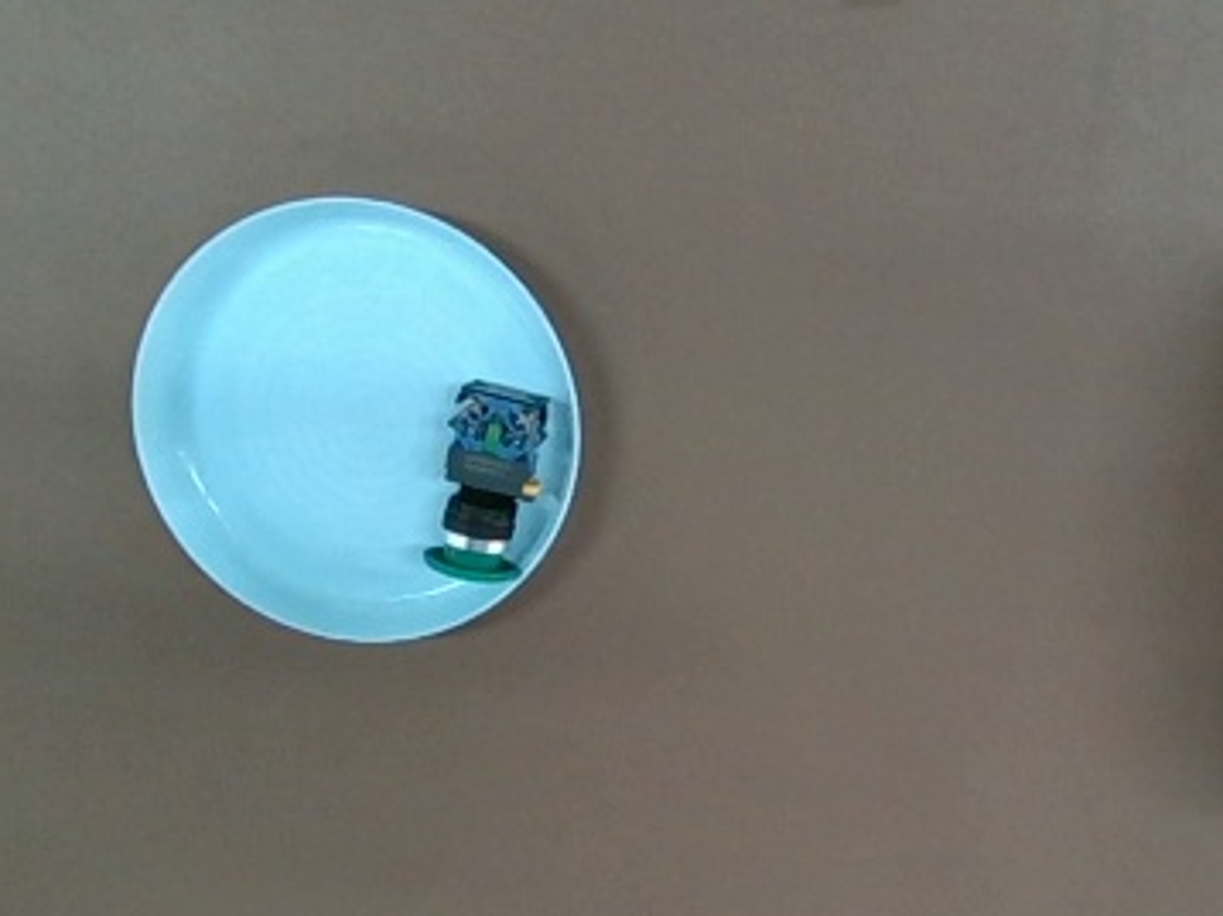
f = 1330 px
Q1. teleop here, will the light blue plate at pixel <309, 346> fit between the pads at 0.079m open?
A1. no

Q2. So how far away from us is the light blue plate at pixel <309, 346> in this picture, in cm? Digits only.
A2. 54.9

